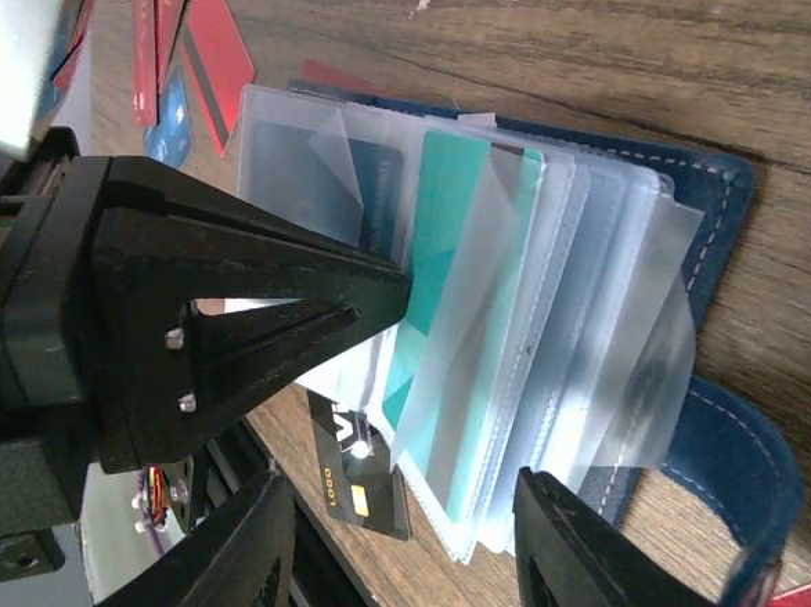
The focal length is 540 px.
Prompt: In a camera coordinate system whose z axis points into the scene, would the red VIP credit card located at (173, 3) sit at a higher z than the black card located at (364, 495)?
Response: yes

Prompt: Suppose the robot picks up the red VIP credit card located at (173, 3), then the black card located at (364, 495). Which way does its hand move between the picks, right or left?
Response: right

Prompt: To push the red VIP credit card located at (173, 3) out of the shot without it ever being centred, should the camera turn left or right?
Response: right

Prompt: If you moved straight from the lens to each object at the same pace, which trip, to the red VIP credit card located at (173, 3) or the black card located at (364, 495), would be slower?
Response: the red VIP credit card

